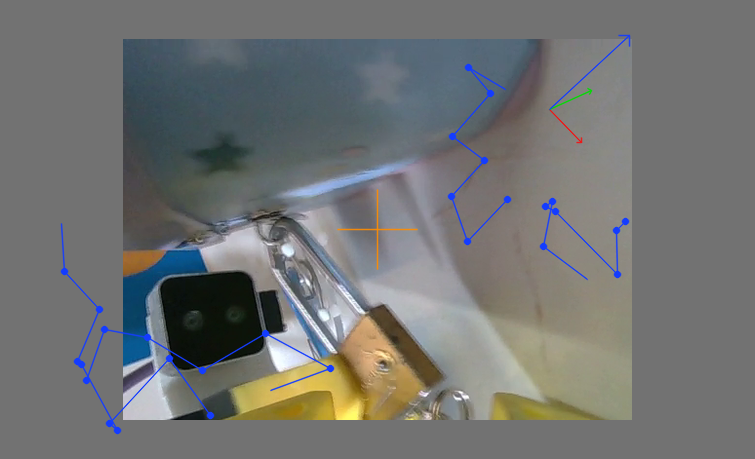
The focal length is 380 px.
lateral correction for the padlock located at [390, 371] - left by 0.6 centimetres
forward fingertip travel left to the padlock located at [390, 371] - 0.8 centimetres
